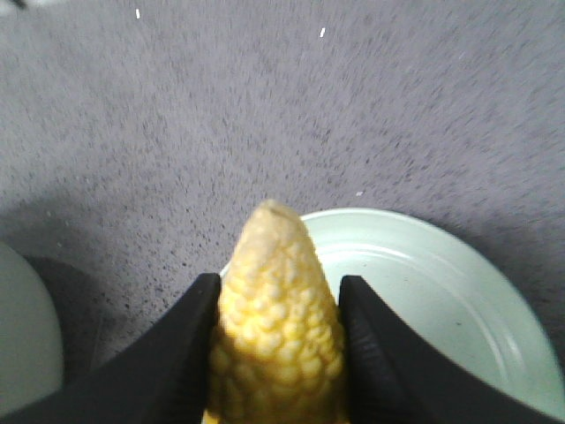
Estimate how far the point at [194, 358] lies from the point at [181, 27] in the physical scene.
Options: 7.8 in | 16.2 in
16.2 in

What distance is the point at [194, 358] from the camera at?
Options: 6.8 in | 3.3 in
3.3 in

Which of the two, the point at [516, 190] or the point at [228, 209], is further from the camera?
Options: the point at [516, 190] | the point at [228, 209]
the point at [228, 209]

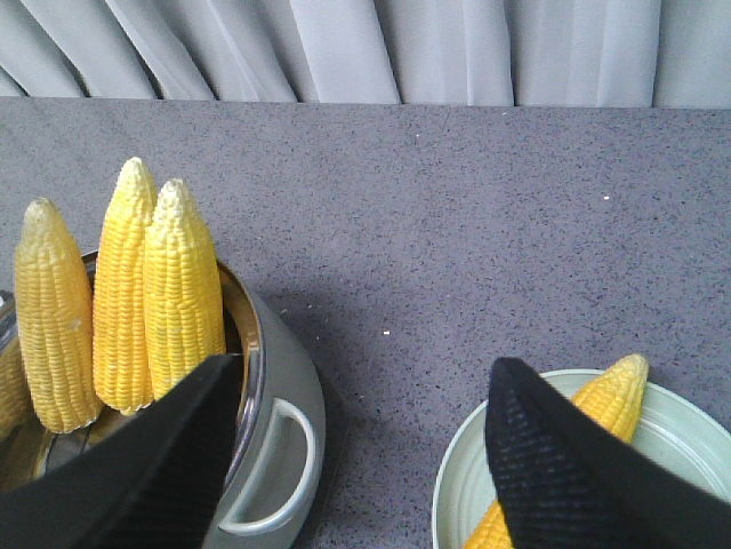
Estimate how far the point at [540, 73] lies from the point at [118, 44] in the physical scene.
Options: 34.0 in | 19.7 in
19.7 in

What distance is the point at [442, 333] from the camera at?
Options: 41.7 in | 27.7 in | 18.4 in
18.4 in

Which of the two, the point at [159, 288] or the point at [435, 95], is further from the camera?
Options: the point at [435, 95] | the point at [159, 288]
the point at [435, 95]

